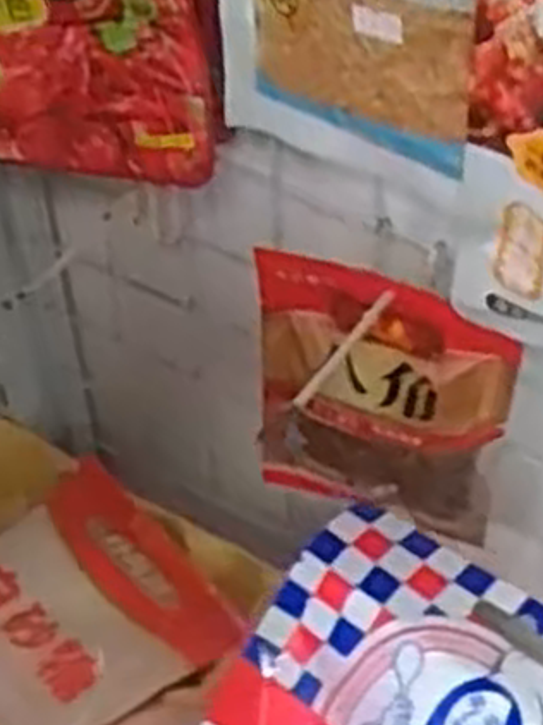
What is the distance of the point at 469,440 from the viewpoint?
0.64 meters

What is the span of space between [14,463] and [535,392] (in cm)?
34.1

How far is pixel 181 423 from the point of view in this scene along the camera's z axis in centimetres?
82.4

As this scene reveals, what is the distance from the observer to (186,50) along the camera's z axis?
56.1cm

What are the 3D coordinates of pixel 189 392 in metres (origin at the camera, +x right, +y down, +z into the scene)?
(-0.049, 0.018, 0.796)

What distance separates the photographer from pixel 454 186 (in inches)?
20.26

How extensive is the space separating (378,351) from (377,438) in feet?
0.17

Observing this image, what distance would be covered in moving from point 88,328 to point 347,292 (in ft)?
0.78

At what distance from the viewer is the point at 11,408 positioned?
0.84 metres

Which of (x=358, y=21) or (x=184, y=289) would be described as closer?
(x=358, y=21)

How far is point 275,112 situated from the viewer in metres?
0.57

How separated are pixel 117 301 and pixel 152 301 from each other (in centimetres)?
2.5

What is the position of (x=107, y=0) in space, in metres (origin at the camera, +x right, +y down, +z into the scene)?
(-0.069, -0.152, 0.545)

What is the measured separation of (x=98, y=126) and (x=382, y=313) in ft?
0.51

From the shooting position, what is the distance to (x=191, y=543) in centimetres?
76.5

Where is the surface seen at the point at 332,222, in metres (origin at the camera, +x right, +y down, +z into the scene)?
(0.030, -0.070, 0.654)

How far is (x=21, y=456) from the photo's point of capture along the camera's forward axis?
816 mm

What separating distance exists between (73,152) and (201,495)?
0.32 m

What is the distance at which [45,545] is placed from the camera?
0.72 meters
